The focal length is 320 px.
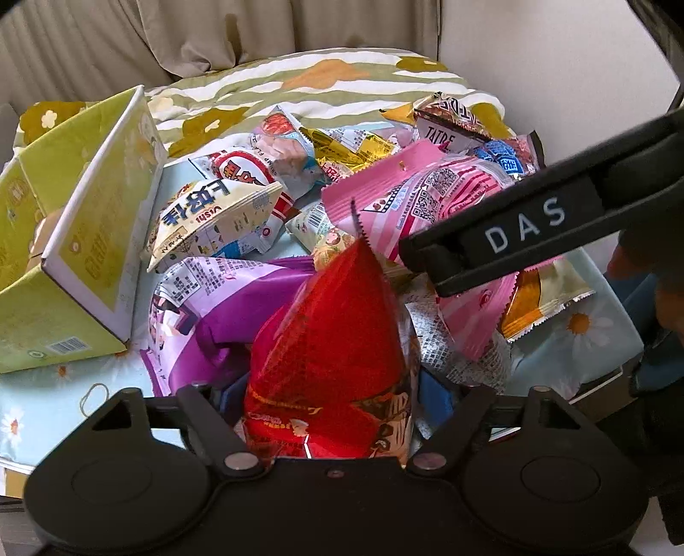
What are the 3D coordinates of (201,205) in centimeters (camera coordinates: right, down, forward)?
(-9.6, -6.6, 20.8)

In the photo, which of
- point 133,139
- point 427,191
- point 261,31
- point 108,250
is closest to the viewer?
point 427,191

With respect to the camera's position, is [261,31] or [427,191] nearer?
[427,191]

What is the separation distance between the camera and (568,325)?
0.201 m

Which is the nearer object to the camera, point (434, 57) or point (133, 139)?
point (133, 139)

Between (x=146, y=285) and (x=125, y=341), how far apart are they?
62mm

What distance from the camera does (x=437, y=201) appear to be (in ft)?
0.468

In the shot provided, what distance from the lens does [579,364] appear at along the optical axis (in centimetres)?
19.0

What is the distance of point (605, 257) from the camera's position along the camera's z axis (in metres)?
0.630

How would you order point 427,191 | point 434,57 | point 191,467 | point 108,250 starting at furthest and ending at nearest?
point 434,57 → point 108,250 → point 427,191 → point 191,467

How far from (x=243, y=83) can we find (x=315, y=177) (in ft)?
2.869

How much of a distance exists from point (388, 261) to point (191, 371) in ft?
0.350

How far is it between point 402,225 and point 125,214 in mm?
251

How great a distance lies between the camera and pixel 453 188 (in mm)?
143

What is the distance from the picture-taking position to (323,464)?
0.199ft

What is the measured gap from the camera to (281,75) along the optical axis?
85.8cm

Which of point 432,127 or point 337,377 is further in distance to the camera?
point 432,127

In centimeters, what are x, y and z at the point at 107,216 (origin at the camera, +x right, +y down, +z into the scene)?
(-19.0, -6.7, 20.9)

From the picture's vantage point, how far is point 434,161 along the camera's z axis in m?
0.167

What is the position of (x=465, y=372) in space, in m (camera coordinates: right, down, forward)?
(0.067, 0.039, 0.151)

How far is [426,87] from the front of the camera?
775 mm

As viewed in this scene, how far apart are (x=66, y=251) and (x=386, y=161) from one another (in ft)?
0.693

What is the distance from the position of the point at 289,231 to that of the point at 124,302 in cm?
16.1
